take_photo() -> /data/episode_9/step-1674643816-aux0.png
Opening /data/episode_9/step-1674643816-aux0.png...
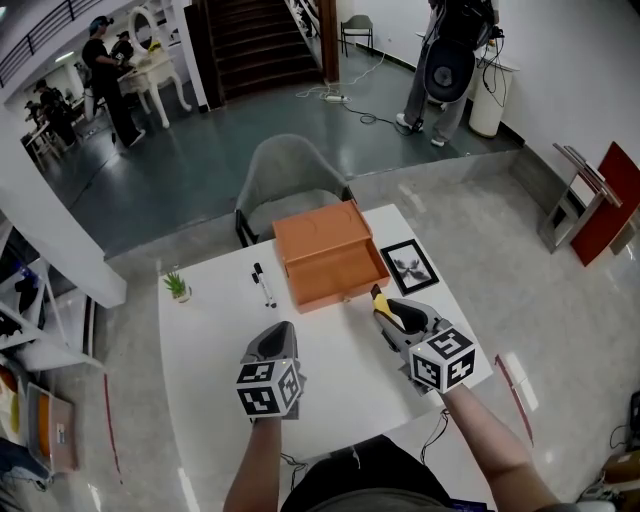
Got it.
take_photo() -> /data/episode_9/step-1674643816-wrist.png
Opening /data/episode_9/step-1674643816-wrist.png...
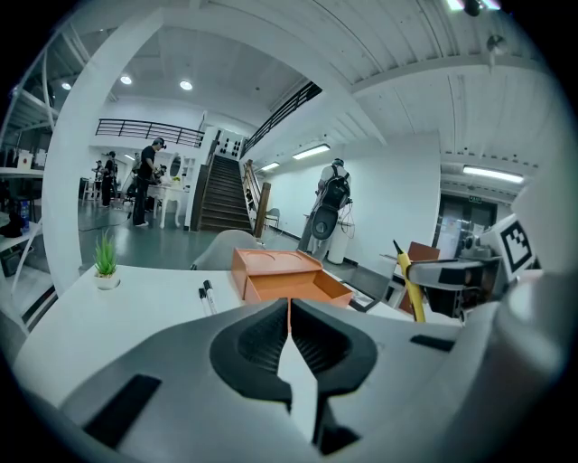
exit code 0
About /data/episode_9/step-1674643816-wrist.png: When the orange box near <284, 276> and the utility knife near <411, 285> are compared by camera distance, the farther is the orange box.
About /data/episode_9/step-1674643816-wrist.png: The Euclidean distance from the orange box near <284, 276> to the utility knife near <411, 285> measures 0.28m.
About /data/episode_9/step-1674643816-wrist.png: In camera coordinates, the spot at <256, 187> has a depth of 3.53m.
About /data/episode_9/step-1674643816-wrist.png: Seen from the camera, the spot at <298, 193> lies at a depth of 3.91m.
